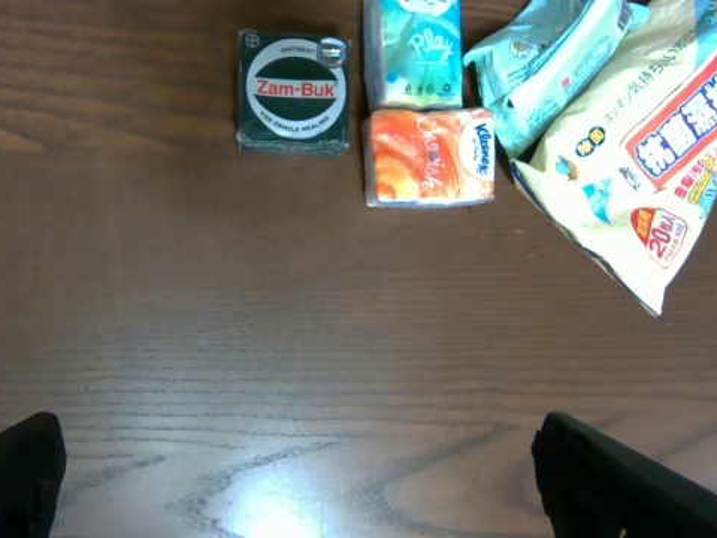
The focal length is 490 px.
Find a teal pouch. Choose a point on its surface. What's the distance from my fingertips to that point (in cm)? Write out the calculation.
Where the fingertips would meet: pixel (292, 441), depth ~ 9.5 cm
Teal pouch: pixel (554, 67), depth ~ 27.4 cm
Forward = object depth - fingertip depth = 27.4 - 9.5 = 17.9 cm
Right of the fingertips ~ 14.8 cm
Down from the fingertips ~ -14.9 cm
Distance = sqrt(forward**2 + right**2 + down**2) = sqrt(17.9**2 + 14.8**2 + (-14.9)**2) = 27.6 cm
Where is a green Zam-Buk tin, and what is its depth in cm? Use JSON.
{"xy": [293, 93], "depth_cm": 27.1}
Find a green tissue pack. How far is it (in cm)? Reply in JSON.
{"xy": [413, 48], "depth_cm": 26.9}
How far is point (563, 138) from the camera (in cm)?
27.4
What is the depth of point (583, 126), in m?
0.274
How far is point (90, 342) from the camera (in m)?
0.283
